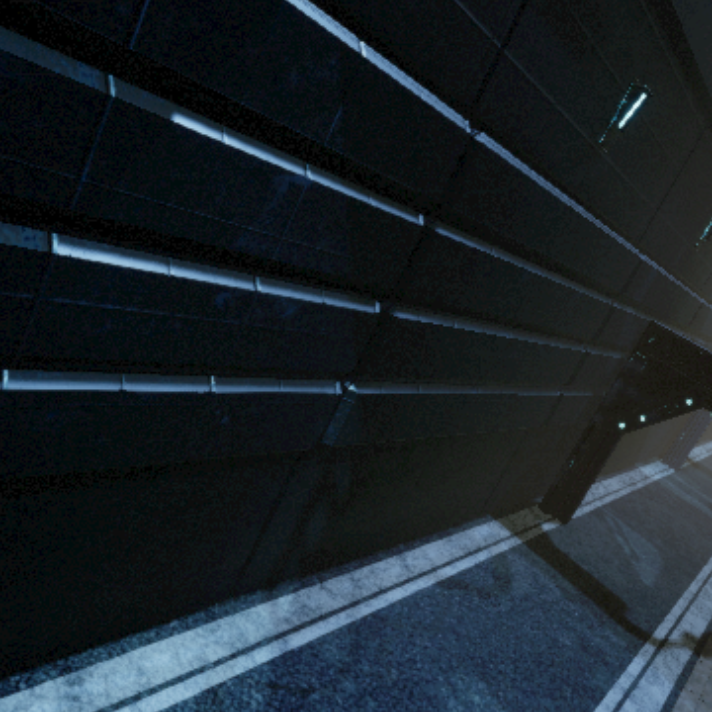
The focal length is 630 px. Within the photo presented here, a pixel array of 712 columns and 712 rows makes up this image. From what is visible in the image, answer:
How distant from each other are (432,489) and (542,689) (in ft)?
10.5

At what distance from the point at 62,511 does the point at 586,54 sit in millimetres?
6669

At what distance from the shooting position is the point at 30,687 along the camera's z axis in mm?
5934

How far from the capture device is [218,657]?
6.93 metres

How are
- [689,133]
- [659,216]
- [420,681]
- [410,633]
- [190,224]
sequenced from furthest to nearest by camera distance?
[659,216] > [689,133] > [410,633] > [420,681] > [190,224]

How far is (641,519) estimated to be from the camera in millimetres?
16351

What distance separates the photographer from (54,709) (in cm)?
583

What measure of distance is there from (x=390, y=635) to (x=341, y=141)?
6.27 meters

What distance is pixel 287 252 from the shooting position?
16.7 ft

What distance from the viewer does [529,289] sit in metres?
8.14

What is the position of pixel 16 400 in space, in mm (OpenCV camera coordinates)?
(-2047, 274, 4311)

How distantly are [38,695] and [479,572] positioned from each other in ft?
21.9

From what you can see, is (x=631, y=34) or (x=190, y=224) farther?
(x=631, y=34)

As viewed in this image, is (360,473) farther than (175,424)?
Yes

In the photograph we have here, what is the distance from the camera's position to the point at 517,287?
7889mm

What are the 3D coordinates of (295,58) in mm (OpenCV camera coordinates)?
(-358, -1938, 4229)

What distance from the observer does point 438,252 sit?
6369 millimetres

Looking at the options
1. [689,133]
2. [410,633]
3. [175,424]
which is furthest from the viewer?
[689,133]

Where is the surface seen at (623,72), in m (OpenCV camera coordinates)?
(3.28, -3.47, 7.29)

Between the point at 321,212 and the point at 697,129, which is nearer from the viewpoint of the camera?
the point at 321,212

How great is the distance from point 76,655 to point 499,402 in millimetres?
6021

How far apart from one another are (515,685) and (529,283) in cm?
539

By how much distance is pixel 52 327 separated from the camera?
13.8 feet
